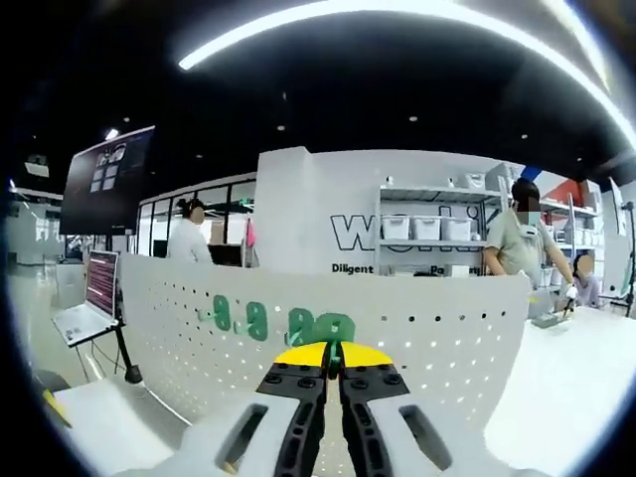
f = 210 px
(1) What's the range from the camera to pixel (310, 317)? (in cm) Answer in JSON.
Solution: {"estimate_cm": 19.1}
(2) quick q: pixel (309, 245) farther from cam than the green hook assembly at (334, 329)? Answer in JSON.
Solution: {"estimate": true}
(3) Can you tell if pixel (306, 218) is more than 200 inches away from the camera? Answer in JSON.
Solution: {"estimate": false}
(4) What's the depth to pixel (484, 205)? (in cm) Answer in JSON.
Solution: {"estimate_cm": 231.5}
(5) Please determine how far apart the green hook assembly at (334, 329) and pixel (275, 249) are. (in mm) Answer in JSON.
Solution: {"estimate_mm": 2637}
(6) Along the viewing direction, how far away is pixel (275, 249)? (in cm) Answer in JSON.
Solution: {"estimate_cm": 266.0}
